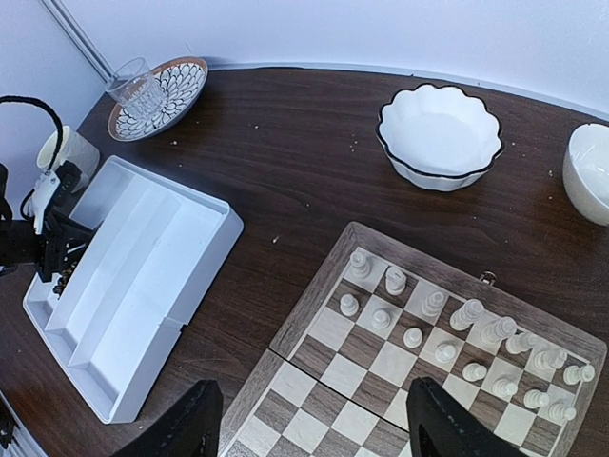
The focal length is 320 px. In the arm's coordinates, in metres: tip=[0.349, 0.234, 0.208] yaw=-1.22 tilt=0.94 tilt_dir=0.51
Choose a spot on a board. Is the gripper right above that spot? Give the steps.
Board: at (364, 362)
Where the gripper would land: (360, 391)
Offset right in the picture: about 0.004 m
Offset up in the picture: about 0.024 m
Picture right, in the arm's axes = (cos(yaw), sin(yaw)) = (cos(-1.22), sin(-1.22)) = (0.344, -0.939)
Picture up, in the arm's axes = (-sin(yaw), cos(yaw)) = (0.939, 0.344)
Move = offset right * picture right + offset up * picture up = 0.004 * (0.344, -0.939) + 0.024 * (0.939, 0.344) = (0.024, 0.004) m
New position = tip + move = (0.349, 0.234) + (0.024, 0.004) = (0.373, 0.238) m
Distance to move = sqrt(0.024^2 + 0.004^2) = 0.024 m
Lined up (within 0.02 m)? 0.024 >= 0.02, so no
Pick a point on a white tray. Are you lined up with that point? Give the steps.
White tray: at (166, 237)
Where the gripper would land: (360, 391)
Offset right in the picture: about -0.227 m
Offset up in the picture: about 0.176 m
Picture right, in the arm's axes = (cos(yaw), sin(yaw)) = (cos(-1.22), sin(-1.22)) = (0.344, -0.939)
Picture up, in the arm's axes = (-sin(yaw), cos(yaw)) = (0.939, 0.344)
Move = offset right * picture right + offset up * picture up = -0.227 * (0.344, -0.939) + 0.176 * (0.939, 0.344) = (0.087, 0.274) m
New position = tip + move = (0.349, 0.234) + (0.087, 0.274) = (0.436, 0.508) m
Distance to move = sqrt(0.087^2 + 0.274^2) = 0.287 m
Lined up (within 0.02 m)? 0.287 >= 0.02, so no
